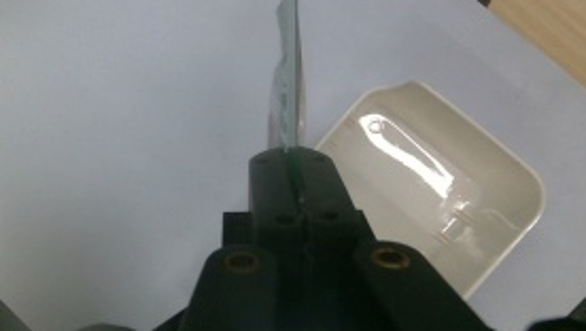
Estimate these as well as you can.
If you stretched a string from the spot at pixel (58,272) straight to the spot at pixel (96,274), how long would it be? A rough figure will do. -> Approx. 0.04 metres
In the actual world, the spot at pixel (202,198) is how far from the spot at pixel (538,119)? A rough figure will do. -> Approx. 0.30 metres
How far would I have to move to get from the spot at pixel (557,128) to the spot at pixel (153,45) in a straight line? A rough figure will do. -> Approx. 0.36 metres
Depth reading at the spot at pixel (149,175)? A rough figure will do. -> Approx. 0.42 metres
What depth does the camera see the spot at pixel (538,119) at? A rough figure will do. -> Approx. 0.42 metres
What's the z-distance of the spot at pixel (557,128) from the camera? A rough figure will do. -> Approx. 0.42 metres
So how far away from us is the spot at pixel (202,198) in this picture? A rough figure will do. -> Approx. 0.42 metres
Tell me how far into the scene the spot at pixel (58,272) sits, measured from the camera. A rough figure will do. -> Approx. 0.43 metres
